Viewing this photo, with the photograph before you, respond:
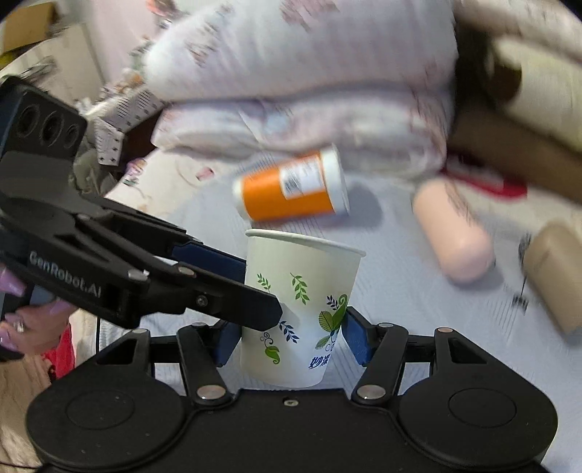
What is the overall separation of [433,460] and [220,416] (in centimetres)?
4.5

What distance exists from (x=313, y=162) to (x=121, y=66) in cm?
217.0

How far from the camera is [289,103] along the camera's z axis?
0.41 metres

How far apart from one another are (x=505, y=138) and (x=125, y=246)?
1.653 ft

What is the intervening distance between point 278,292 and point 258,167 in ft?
1.25

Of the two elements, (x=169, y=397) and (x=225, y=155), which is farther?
(x=225, y=155)

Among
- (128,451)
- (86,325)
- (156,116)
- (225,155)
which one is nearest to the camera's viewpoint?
(128,451)

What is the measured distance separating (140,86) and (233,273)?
1323mm

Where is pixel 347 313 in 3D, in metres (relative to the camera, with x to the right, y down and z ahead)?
(0.028, 0.028, 0.125)

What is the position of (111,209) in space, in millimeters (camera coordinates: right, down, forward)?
(-112, -28, 142)

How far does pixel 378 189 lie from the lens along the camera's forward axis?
0.36 m

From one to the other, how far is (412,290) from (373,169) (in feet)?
0.71

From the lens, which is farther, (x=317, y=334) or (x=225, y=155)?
(x=225, y=155)

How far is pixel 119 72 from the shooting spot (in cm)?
145.2

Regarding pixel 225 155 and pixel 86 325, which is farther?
pixel 225 155

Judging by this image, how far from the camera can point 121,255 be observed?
0.09m

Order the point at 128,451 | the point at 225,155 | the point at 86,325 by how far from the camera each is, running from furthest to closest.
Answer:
1. the point at 225,155
2. the point at 86,325
3. the point at 128,451

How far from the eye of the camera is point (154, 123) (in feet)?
3.36

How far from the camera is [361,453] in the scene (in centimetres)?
3.9

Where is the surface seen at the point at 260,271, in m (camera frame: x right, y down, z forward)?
(-0.013, 0.008, 0.121)

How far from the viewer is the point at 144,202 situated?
0.50 m

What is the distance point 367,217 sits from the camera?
0.33 meters

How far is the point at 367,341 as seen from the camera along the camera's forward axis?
94mm
